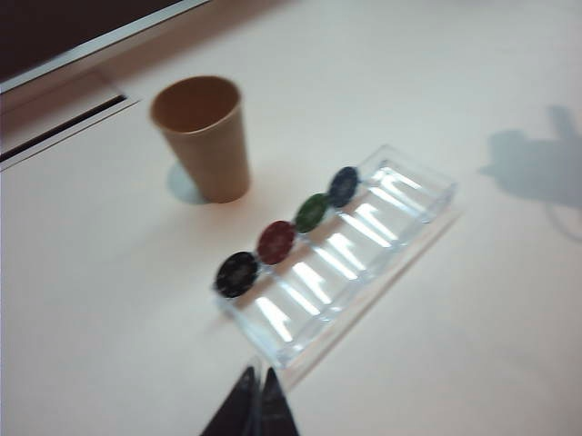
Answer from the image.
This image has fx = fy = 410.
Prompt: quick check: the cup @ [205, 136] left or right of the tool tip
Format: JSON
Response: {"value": "left"}

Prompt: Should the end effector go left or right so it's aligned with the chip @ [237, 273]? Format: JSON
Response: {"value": "left"}

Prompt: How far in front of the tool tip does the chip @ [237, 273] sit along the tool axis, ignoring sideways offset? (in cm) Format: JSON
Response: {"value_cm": 18.1}

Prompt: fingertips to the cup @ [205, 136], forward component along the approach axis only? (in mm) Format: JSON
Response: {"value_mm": 235}

